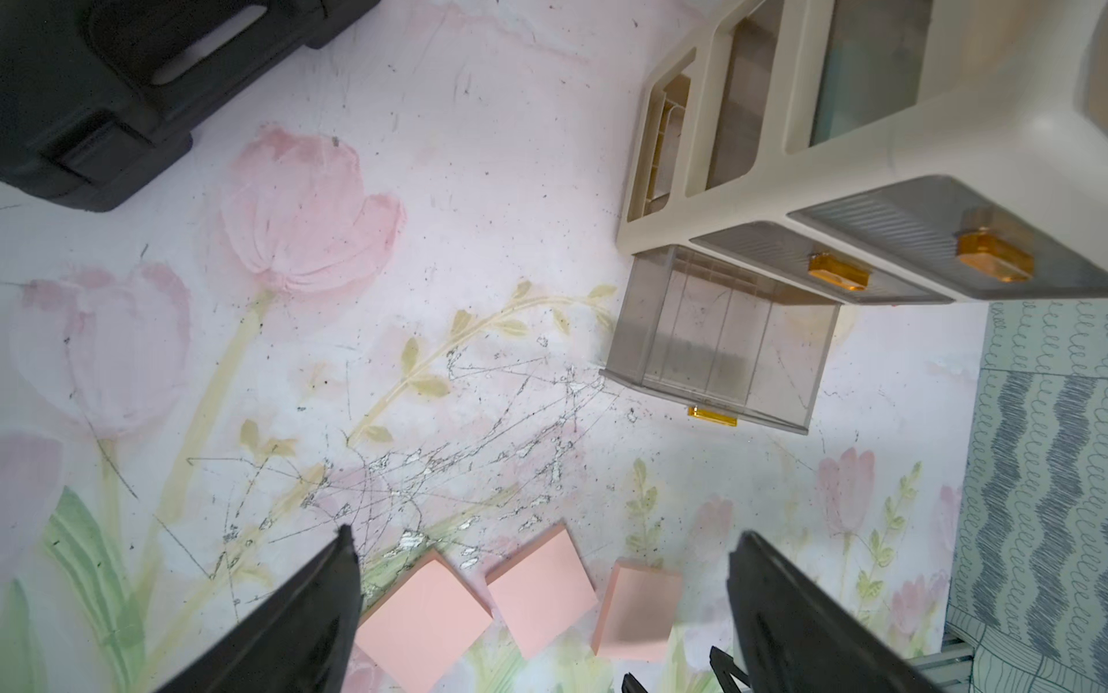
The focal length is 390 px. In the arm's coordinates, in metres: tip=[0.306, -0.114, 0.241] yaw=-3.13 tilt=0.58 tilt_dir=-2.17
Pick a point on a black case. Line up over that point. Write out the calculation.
Black case: pixel (94, 128)
Going straight down, the gripper lands at: (445, 405)
Gap right in the picture ≈ -0.172 m
Gap up in the picture ≈ 0.146 m
Picture right, in the arm's axes = (cos(yaw), sin(yaw)) = (cos(-3.13), sin(-3.13)) = (-1.000, -0.012)
Picture up, in the arm's axes = (-sin(yaw), cos(yaw)) = (0.012, -1.000)
Move = gap right × picture right + gap up × picture up = -0.172 × (-1.000, -0.012) + 0.146 × (0.012, -1.000) = (0.174, -0.144) m
Goal = tip + move = (0.306, -0.114) + (0.174, -0.144) = (0.480, -0.258) m
Length of the move = √(0.174² + (-0.144)²) = 0.226 m
Already lined up (within 0.02 m)? 0.226 ≥ 0.02, so no
